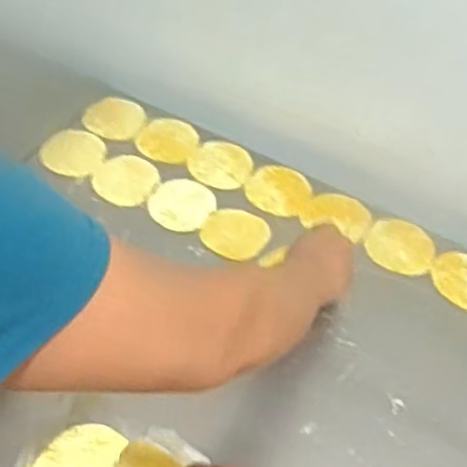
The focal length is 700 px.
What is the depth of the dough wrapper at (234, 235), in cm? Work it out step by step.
Edge pixels: (198, 235), (271, 235)
Actual size: about 8.8 cm
Size in the image = 271 - 198 = 73 px
Distance from the camera = focal length * actual size / size in the image = 700 * 8.8 / 73 = 84.4 cm
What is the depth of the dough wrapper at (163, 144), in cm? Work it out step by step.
Edge pixels: (134, 141), (199, 141)
Actual size: about 8.7 cm
Size in the image = 199 - 134 = 65 px
Distance from the camera = focal length * actual size / size in the image = 700 * 8.7 / 65 = 93.7 cm
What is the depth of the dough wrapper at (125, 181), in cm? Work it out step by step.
Edge pixels: (90, 181), (160, 181)
Actual size: about 8.8 cm
Size in the image = 160 - 90 = 70 px
Distance from the camera = focal length * actual size / size in the image = 700 * 8.8 / 70 = 88.0 cm
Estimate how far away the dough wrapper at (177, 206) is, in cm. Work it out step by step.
Edge pixels: (145, 206), (217, 206)
Actual size: about 8.8 cm
Size in the image = 217 - 145 = 72 px
Distance from the camera = focal length * actual size / size in the image = 700 * 8.8 / 72 = 85.6 cm
